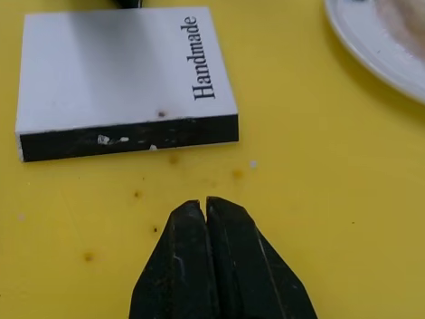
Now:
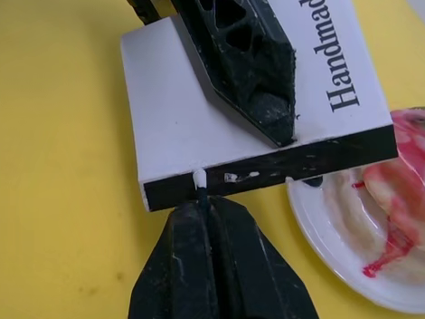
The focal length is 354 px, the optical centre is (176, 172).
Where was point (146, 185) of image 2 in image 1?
moved
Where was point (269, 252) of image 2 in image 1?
on the gripper
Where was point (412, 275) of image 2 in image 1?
out of view
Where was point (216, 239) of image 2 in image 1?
on the gripper
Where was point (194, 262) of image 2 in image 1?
on the gripper
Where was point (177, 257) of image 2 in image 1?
on the gripper
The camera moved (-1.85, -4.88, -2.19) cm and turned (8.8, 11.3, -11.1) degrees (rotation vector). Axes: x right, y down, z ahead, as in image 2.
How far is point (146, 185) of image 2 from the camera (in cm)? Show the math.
Match in image 1: it moved, so can't triangulate
Depth by eye ~ 11.9 cm
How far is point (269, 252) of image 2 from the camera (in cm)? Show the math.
Match in image 1: it moves with the camera, so can't triangulate
Depth by eye ~ 7.1 cm
